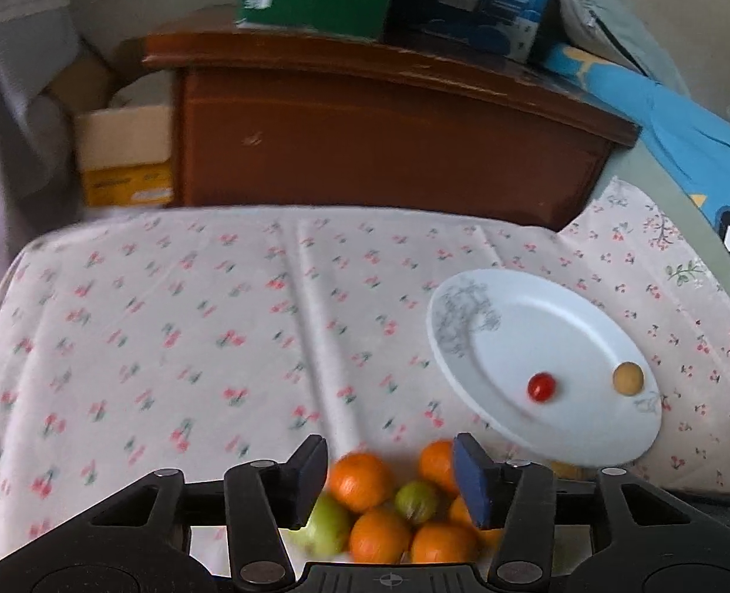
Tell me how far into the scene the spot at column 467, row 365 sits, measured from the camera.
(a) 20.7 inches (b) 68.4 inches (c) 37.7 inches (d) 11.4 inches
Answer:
(d)
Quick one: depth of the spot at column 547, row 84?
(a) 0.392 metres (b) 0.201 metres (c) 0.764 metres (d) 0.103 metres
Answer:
(a)
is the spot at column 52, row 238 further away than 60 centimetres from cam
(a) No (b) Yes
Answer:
(a)
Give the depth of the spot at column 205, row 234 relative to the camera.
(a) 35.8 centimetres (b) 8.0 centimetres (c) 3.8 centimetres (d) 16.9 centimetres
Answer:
(a)
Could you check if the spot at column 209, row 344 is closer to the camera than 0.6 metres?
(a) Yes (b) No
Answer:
(a)
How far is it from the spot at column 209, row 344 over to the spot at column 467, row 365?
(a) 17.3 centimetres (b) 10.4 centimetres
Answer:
(a)
